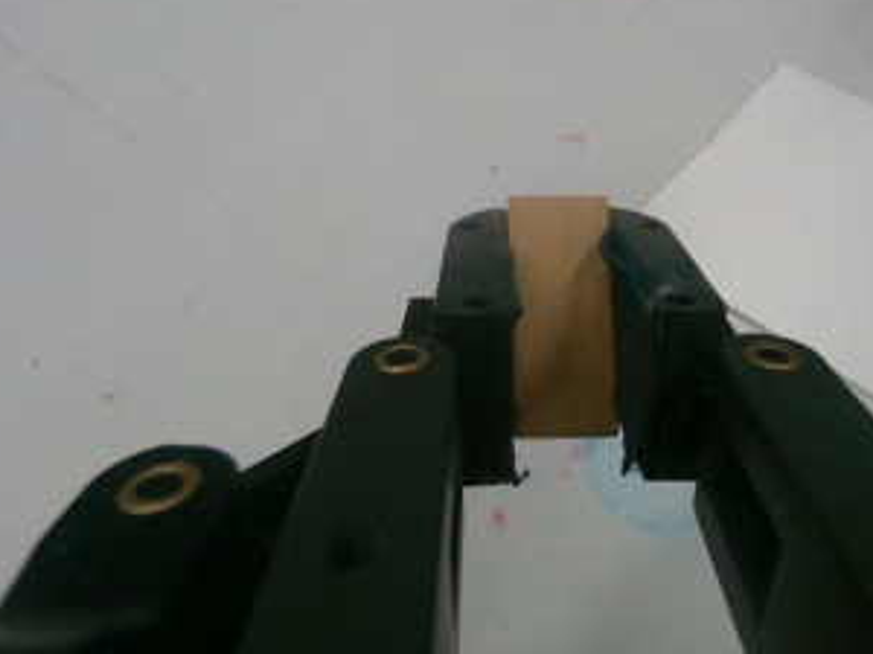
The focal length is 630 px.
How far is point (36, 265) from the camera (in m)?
0.229
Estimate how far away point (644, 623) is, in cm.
17.2
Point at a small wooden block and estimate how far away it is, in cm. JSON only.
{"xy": [557, 225], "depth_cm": 10.0}
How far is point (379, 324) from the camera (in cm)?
21.3
